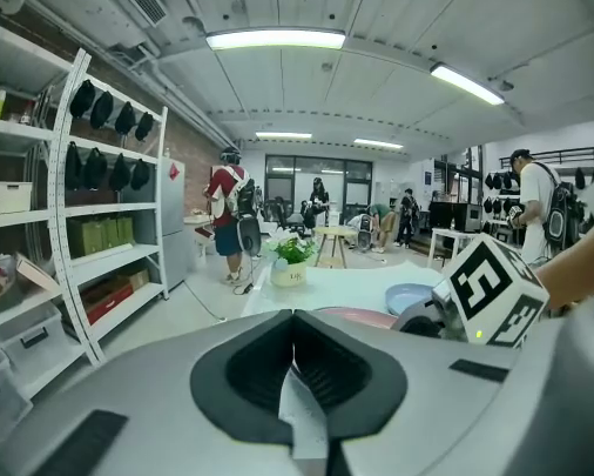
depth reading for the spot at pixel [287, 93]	2.44 m
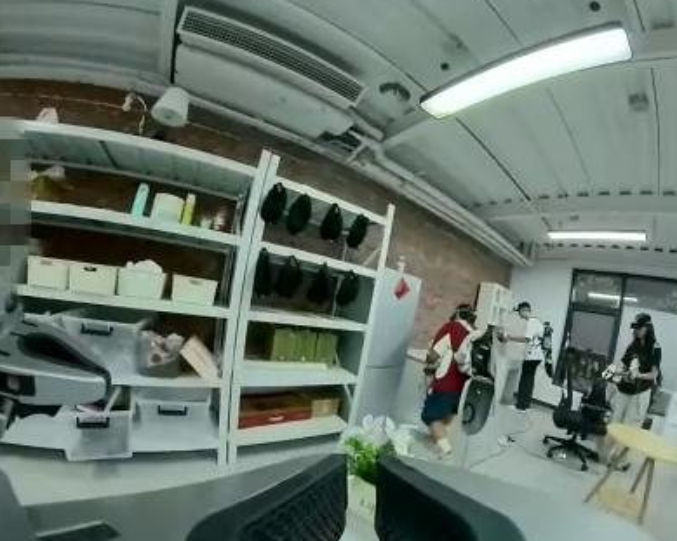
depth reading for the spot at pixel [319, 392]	2.19 m
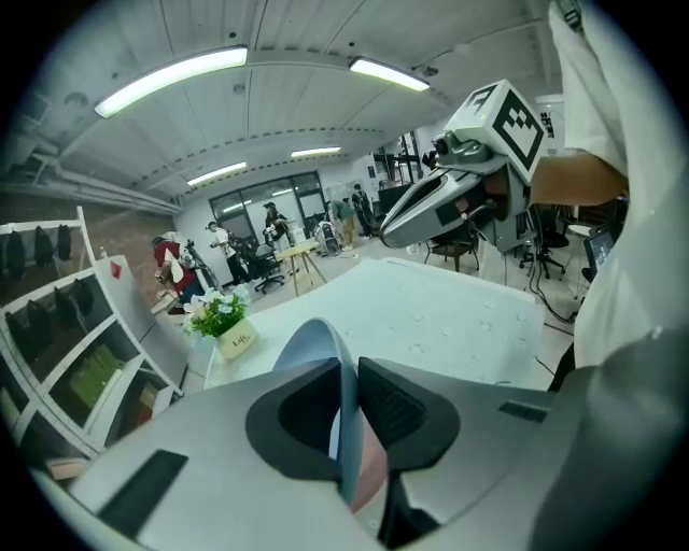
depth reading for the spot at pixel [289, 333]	0.44 m
